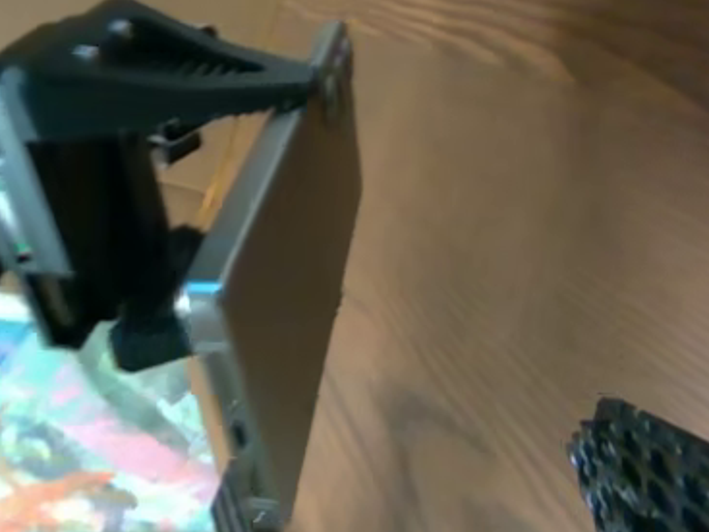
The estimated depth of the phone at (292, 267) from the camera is 0.165 meters.
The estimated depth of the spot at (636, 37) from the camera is 0.306 meters.
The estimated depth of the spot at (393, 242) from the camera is 0.443 meters.
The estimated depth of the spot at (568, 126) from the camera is 0.329 meters.
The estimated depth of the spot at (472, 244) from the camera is 0.373 meters.
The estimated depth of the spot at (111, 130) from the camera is 0.152 meters.
